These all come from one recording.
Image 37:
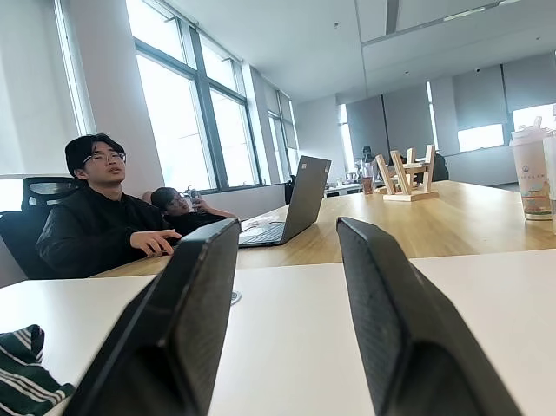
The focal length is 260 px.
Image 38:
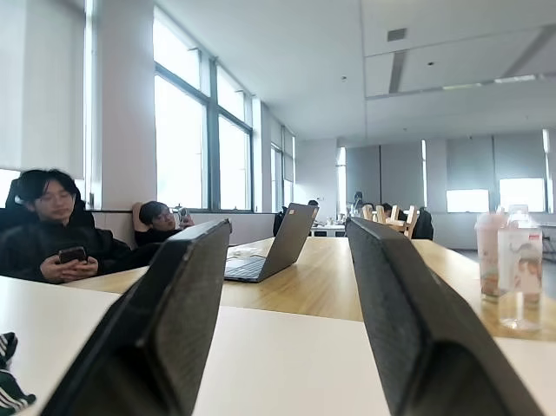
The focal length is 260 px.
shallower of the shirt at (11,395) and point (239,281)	The shirt at (11,395)
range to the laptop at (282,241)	77.2 cm
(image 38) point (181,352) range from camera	6.4 cm
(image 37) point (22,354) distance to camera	26.6 cm
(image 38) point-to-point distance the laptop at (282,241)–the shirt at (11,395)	60.0 cm
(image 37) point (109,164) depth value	106.2 cm
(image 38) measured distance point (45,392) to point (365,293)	36.1 cm
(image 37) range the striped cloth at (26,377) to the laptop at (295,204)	59.9 cm
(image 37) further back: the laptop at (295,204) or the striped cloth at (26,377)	The laptop
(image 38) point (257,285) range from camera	67.1 cm
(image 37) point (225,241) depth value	8.3 cm
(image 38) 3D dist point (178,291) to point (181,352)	1.5 cm
